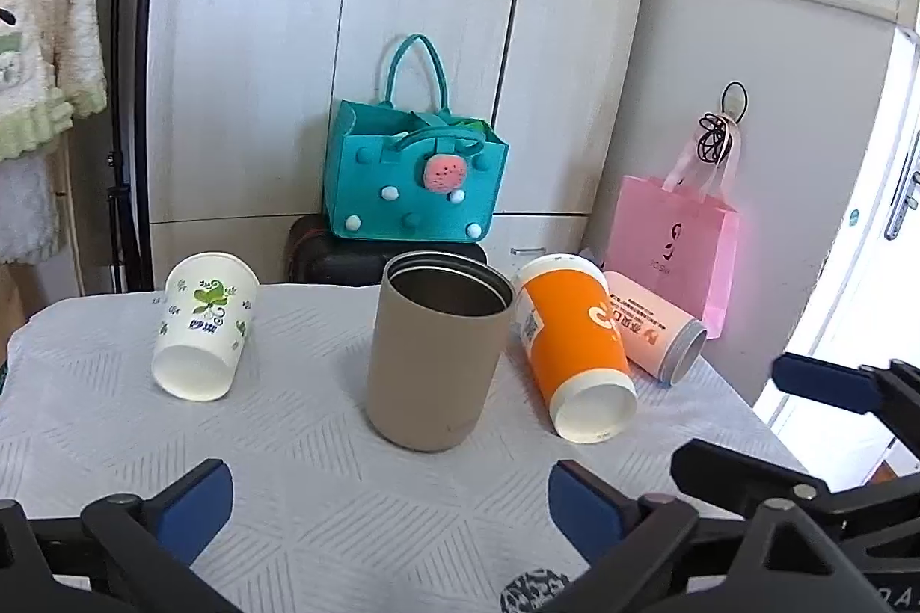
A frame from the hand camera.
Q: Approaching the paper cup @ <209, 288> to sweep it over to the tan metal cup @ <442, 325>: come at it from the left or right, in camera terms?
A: left
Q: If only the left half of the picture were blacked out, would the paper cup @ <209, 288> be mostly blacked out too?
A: yes
